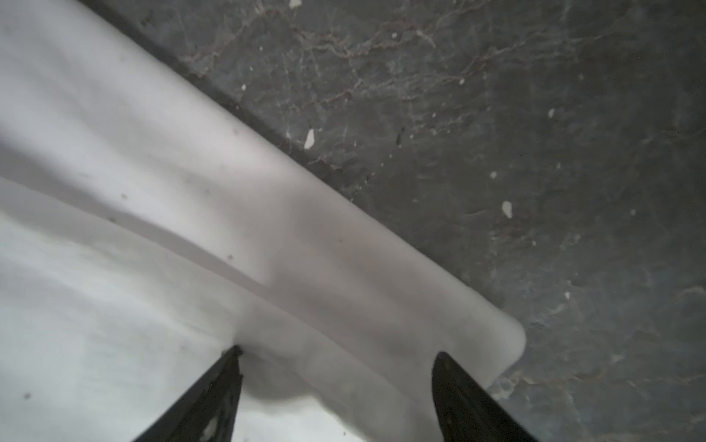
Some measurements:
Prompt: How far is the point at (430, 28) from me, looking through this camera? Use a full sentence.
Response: The point at (430, 28) is at a depth of 0.091m.

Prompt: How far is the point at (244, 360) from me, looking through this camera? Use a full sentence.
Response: The point at (244, 360) is at a depth of 0.106m.

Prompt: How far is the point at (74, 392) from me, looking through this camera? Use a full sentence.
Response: The point at (74, 392) is at a depth of 0.090m.

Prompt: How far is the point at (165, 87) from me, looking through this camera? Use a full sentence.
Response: The point at (165, 87) is at a depth of 0.091m.

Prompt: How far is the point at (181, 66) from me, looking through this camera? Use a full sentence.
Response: The point at (181, 66) is at a depth of 0.091m.

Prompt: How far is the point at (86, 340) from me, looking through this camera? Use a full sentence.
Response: The point at (86, 340) is at a depth of 0.090m.

